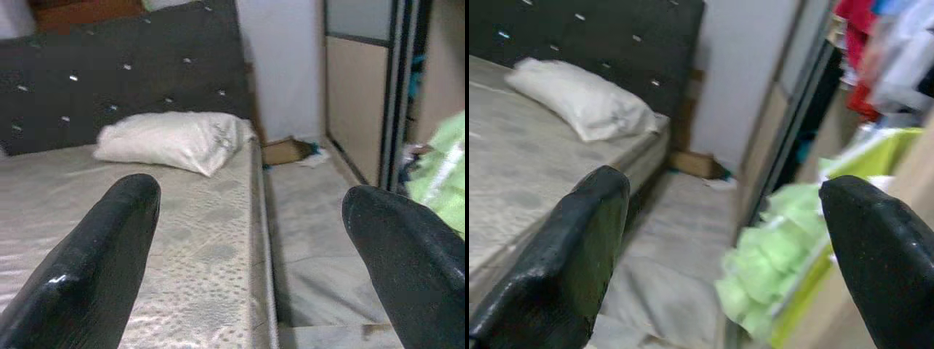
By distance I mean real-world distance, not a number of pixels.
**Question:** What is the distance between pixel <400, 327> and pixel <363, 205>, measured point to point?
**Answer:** 3.4 cm.

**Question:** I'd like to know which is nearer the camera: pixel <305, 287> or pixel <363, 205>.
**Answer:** Pixel <363, 205>.

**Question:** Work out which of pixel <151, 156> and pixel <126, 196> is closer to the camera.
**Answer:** Pixel <126, 196>.

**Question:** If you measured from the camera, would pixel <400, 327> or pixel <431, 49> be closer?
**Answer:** Pixel <400, 327>.

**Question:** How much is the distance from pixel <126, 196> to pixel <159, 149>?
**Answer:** 103.1 cm.

